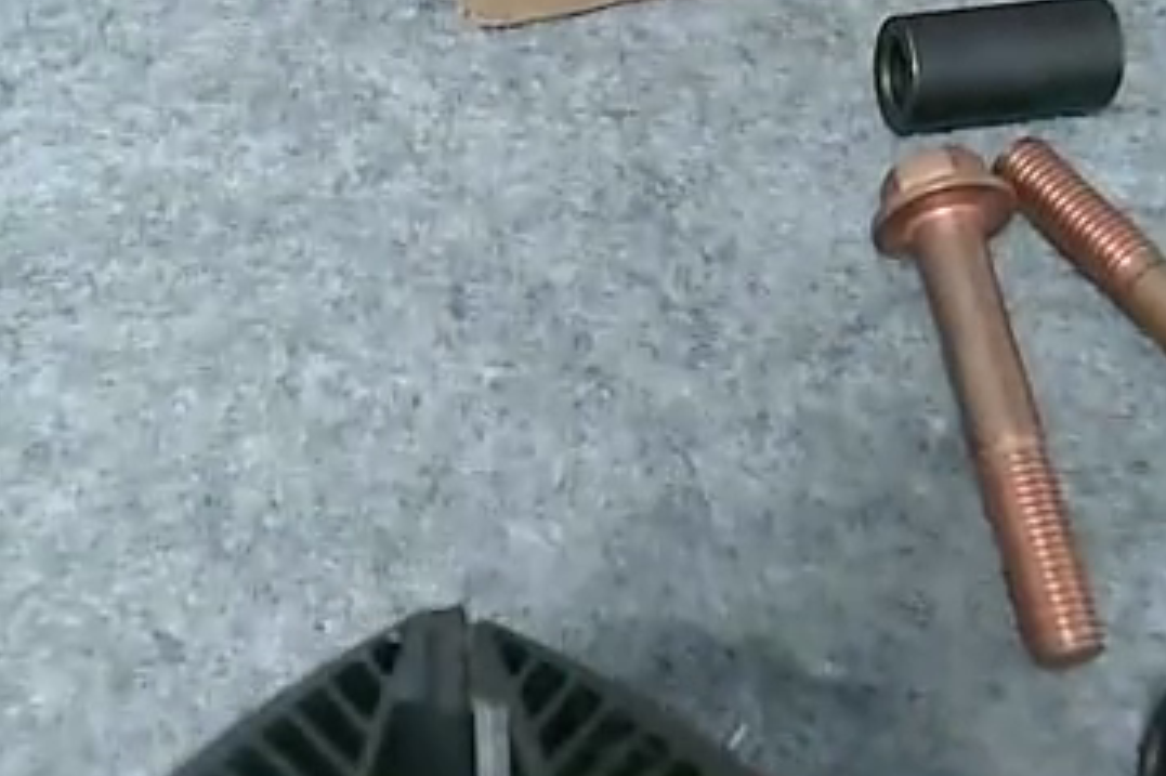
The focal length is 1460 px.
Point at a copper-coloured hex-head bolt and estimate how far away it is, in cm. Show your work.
Location: (940, 199)
Edge pixels: (929, 155), (1035, 657)
Span in pixels = √((1035 - 929)² + (657 - 155)²) = 513 px
True span ≈ 7.2 cm
Distance = focal length × true span / span in pixels = 1460 × 7.2 / 513 = 20.5 cm
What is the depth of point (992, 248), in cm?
22.4
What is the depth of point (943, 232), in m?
0.211
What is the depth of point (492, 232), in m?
0.225
